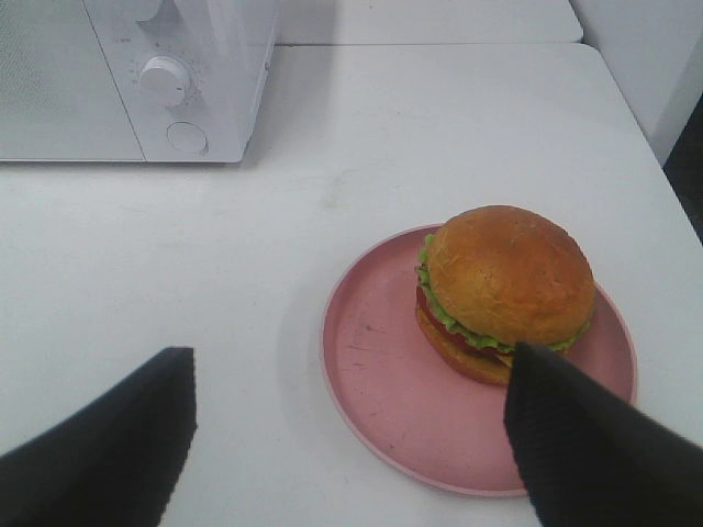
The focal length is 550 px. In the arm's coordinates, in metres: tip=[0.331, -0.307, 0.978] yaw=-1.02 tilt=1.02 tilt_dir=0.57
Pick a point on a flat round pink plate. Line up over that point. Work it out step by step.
Flat round pink plate: pixel (385, 374)
Spot straight below the gripper: below the picture
Offset right in the picture ~ 0.023 m
Offset up in the picture ~ 0.115 m
Picture right, in the arm's axes = (cos(yaw), sin(yaw)) = (cos(-1.02), sin(-1.02)) = (0.523, -0.852)
Picture up, in the arm's axes = (-sin(yaw), cos(yaw)) = (0.852, 0.523)
Move = offset right * picture right + offset up * picture up = 0.023 * (0.523, -0.852) + 0.115 * (0.852, 0.523) = (0.110, 0.041) m
New position = tip + move = (0.331, -0.307) + (0.110, 0.041) = (0.441, -0.266) m
Distance to move = sqrt(0.110**2 + 0.041**2) = 0.117 m
Lined up already (within 0.02 m)? 0.117 >= 0.02, so no
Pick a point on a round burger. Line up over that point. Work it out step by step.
Round burger: pixel (505, 290)
Spot straight below the gripper: below the picture
Offset right in the picture ~ 0.092 m
Offset up in the picture ~ 0.128 m
Picture right, in the arm's axes = (cos(yaw), sin(yaw)) = (cos(-1.02), sin(-1.02)) = (0.523, -0.852)
Picture up, in the arm's axes = (-sin(yaw), cos(yaw)) = (0.852, 0.523)
Move = offset right * picture right + offset up * picture up = 0.092 * (0.523, -0.852) + 0.128 * (0.852, 0.523) = (0.157, -0.011) m
New position = tip + move = (0.331, -0.307) + (0.157, -0.011) = (0.488, -0.318) m
Distance to move = sqrt(0.157**2 + (-0.011)**2) = 0.157 m
Lined up already (within 0.02 m)? 0.157 >= 0.02, so no
